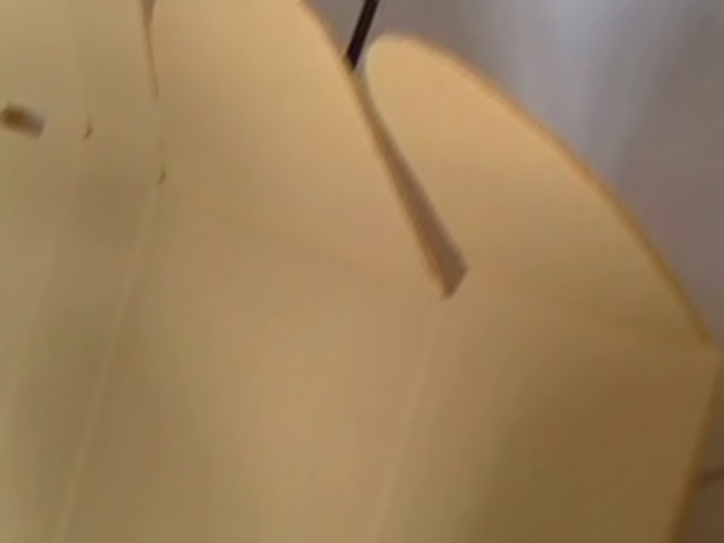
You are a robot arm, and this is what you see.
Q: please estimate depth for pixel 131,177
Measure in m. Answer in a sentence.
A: Its depth is about 0.210m.
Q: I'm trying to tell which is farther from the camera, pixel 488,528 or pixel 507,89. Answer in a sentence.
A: Pixel 507,89 sits farther back.
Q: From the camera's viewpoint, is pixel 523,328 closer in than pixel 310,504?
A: yes
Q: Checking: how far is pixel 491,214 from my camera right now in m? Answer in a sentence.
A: Pixel 491,214 sits about 0.108m away.
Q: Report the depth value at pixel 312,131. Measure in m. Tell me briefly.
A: Somewhere near 0.139m.
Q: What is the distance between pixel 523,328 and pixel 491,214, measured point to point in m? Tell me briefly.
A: Somewhere around 0.013m.
